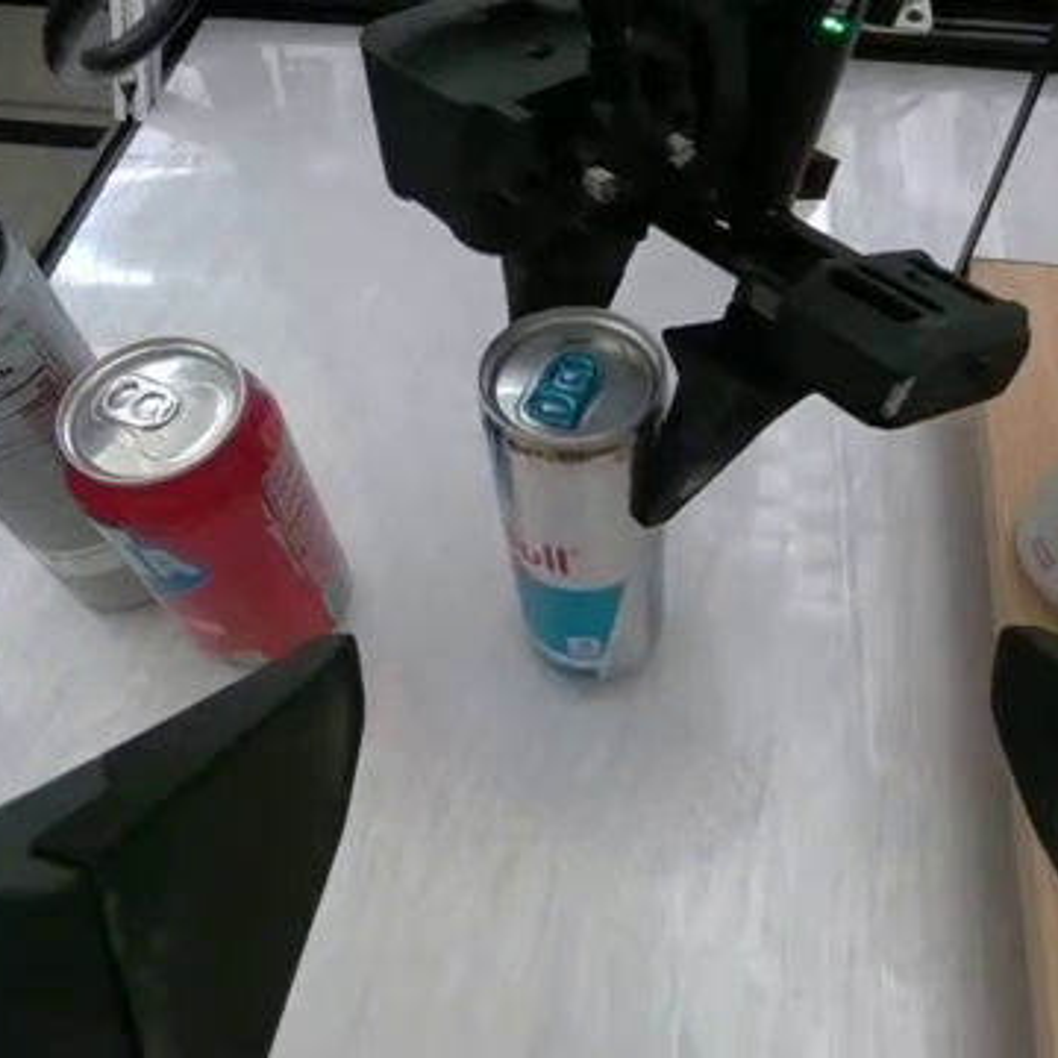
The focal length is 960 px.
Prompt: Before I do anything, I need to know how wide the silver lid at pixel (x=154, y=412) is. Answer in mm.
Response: 50 mm.

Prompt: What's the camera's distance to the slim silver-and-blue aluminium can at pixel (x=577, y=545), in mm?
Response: 270 mm.

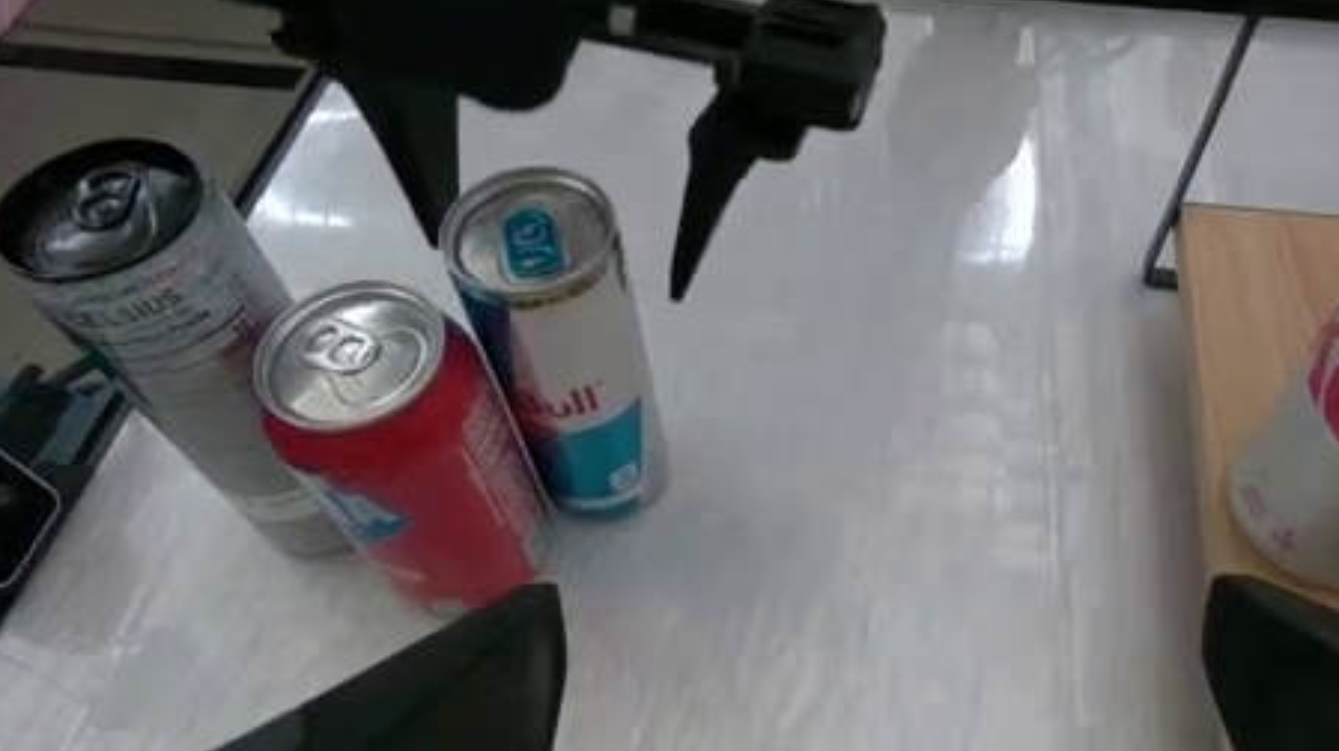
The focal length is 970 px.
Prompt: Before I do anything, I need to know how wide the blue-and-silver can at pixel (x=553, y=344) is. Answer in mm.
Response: 47 mm.

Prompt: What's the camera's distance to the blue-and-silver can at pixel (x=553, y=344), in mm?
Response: 289 mm.

